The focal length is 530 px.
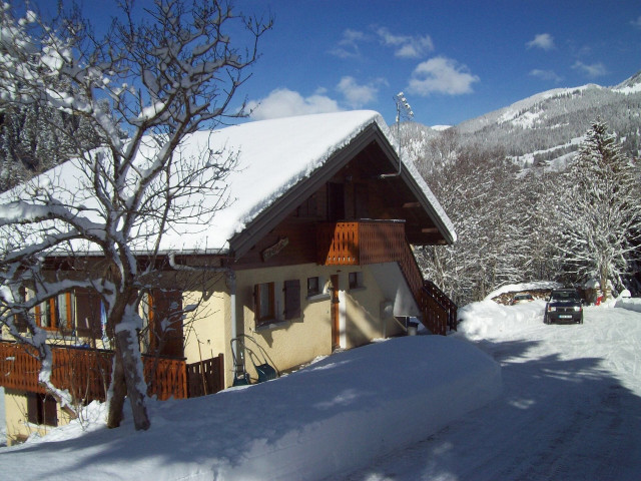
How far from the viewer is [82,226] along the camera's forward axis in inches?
219

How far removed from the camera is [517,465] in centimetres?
641

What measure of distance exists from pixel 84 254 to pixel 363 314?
8.87 metres

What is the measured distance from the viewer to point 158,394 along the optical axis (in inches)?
378

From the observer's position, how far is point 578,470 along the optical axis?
6.33m

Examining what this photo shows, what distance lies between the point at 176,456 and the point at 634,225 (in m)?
36.2

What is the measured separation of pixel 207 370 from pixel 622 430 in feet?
22.6

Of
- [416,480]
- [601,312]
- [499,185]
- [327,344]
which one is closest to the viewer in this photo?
[416,480]

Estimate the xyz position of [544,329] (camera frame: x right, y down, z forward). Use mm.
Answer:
(8799, 3484, 20906)

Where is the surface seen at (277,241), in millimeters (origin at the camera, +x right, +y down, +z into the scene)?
(-981, 12, 12258)

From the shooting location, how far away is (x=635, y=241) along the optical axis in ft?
124

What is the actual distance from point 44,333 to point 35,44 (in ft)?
10.9

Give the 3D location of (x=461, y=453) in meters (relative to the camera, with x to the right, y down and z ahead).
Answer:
(1.78, 2.70, 6.74)

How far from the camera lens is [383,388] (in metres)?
7.58

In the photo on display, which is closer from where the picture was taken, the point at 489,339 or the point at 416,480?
the point at 416,480

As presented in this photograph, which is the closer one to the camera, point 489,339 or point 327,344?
point 327,344

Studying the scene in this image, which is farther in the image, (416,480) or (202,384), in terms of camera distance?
(202,384)

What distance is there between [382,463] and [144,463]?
9.44 feet

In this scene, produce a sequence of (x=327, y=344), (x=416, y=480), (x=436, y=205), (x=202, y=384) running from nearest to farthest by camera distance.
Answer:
(x=416, y=480) < (x=202, y=384) < (x=327, y=344) < (x=436, y=205)

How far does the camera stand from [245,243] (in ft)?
32.3

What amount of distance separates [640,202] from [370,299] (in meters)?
27.5

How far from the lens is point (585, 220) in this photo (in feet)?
115

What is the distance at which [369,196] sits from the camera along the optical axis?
54.7 feet
